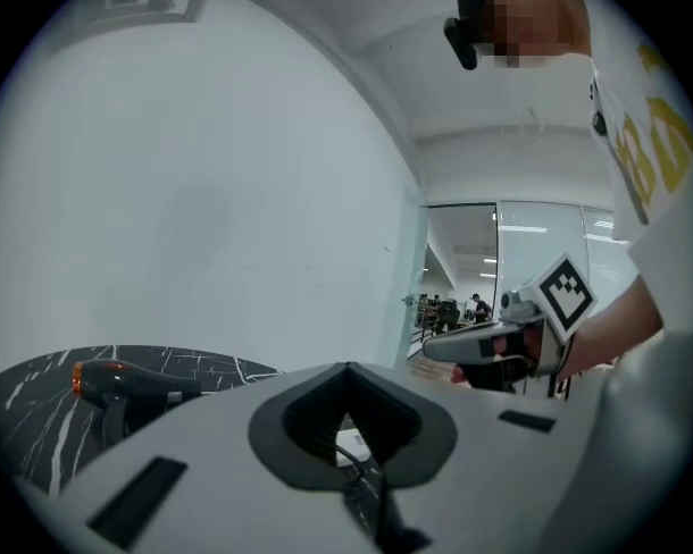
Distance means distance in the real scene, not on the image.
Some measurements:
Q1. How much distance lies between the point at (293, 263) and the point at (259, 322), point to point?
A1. 28.7 centimetres.

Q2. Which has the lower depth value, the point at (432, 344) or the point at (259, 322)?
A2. The point at (432, 344).

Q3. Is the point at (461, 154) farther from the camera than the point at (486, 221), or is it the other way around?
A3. The point at (486, 221).

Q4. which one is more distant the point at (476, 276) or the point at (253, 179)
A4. The point at (476, 276).

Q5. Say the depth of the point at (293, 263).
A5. 73.1 centimetres.

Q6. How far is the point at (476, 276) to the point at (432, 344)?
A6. 454.2 centimetres.

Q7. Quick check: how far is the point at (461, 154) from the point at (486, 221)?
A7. 121.9 centimetres.

